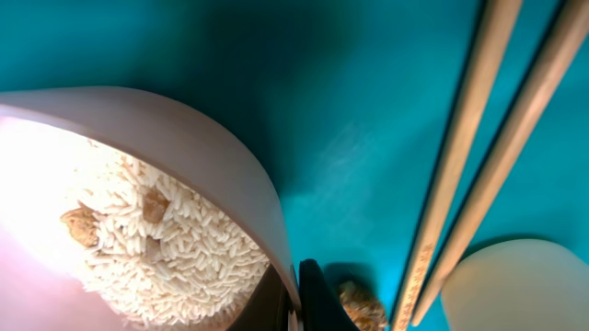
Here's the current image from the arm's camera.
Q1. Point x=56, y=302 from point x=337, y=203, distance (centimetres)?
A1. 11.3 centimetres

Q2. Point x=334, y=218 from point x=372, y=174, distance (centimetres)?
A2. 2.5 centimetres

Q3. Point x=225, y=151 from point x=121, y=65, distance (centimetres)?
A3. 4.4 centimetres

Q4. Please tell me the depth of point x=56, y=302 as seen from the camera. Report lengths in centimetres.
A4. 11.2 centimetres

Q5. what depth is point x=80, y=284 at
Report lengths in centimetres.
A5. 11.7 centimetres

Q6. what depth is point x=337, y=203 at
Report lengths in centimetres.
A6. 11.6 centimetres

